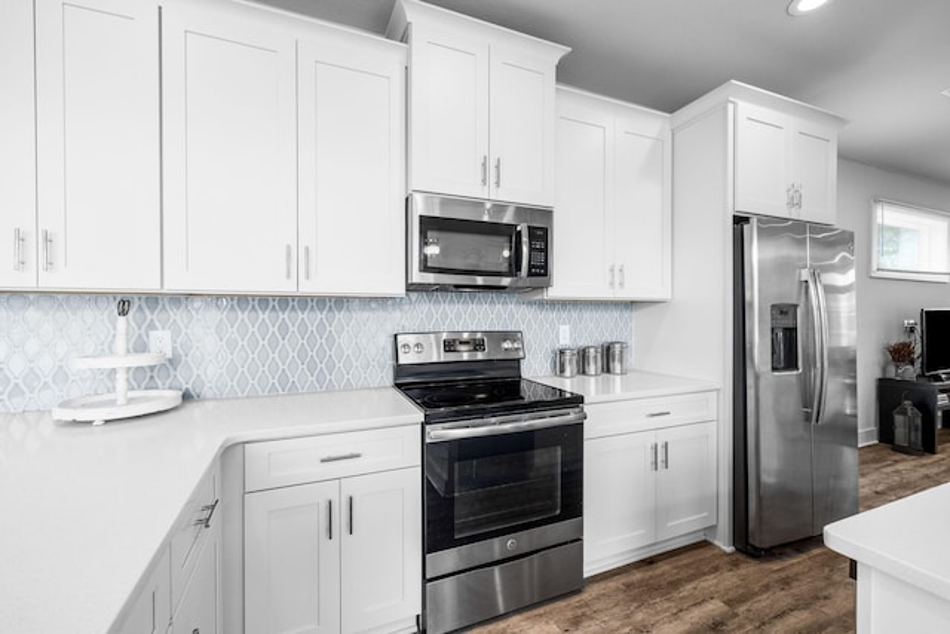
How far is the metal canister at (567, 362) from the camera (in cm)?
270.3
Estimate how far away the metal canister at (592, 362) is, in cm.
279.3
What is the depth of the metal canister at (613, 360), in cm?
285.9
